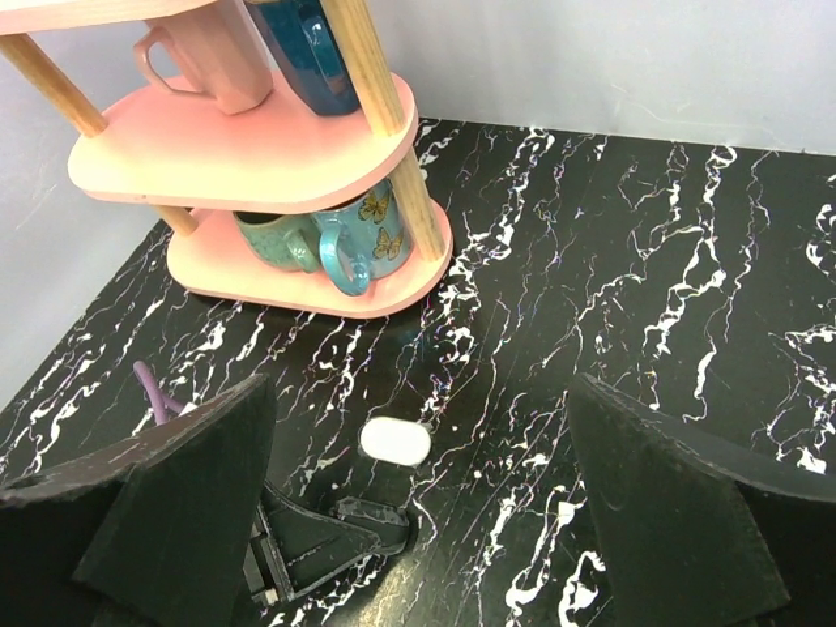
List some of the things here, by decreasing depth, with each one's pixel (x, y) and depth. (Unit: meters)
- green mug: [289, 243]; 0.525 m
- blue butterfly mug: [363, 239]; 0.499 m
- pink wooden shelf rack: [183, 158]; 0.485 m
- white oval object: [395, 440]; 0.469 m
- pink mug: [216, 45]; 0.430 m
- dark blue mug: [297, 34]; 0.378 m

